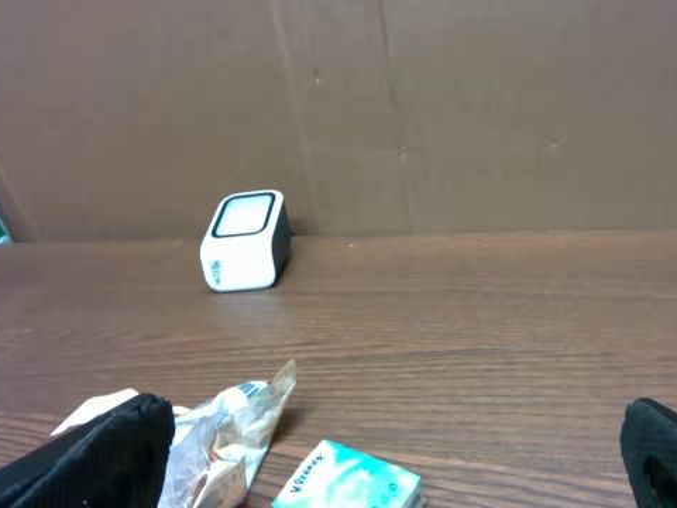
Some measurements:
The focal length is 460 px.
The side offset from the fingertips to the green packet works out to 4 cm to the left.
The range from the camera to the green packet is 26 cm.
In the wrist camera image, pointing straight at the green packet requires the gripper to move down.
